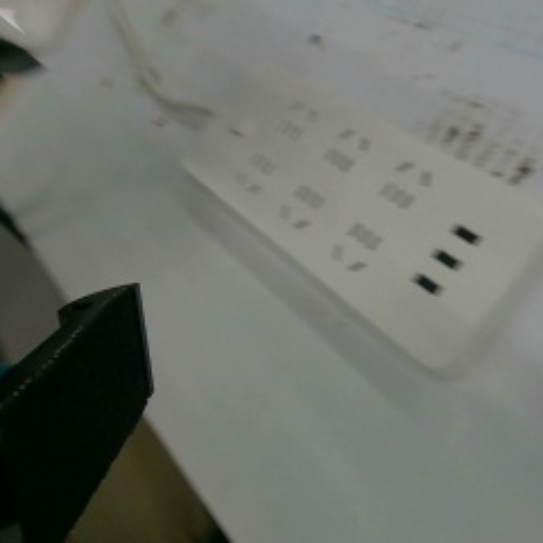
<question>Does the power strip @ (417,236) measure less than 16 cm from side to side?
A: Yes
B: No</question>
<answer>A</answer>
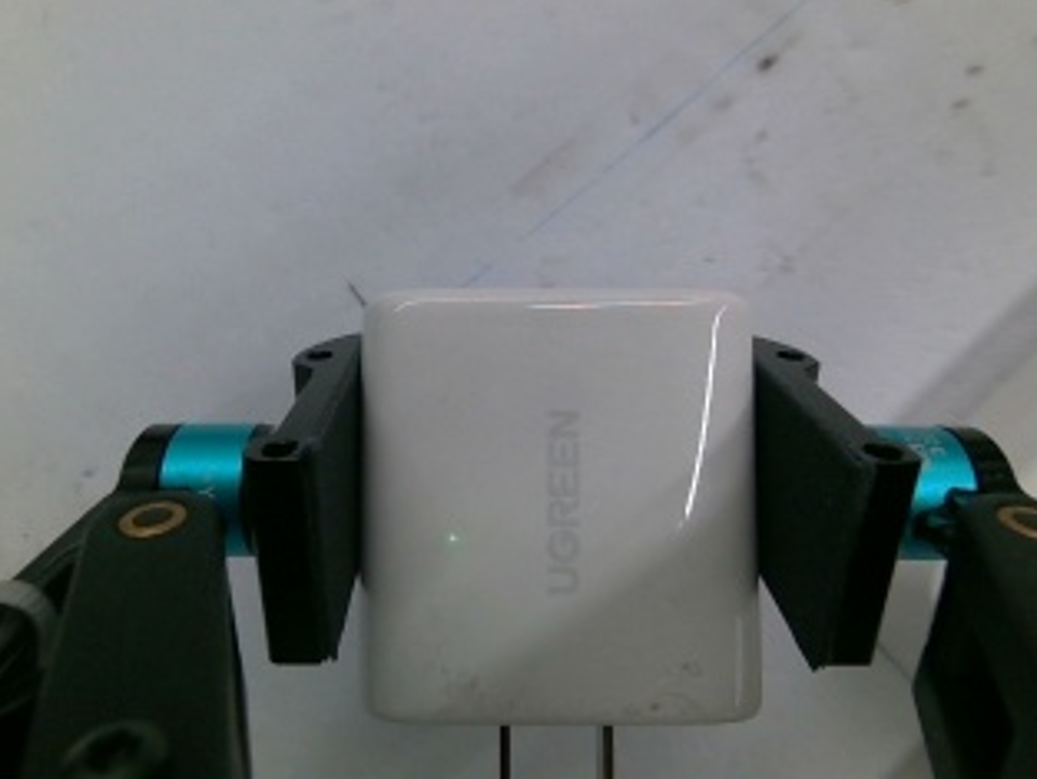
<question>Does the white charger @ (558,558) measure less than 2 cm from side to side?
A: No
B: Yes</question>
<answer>A</answer>
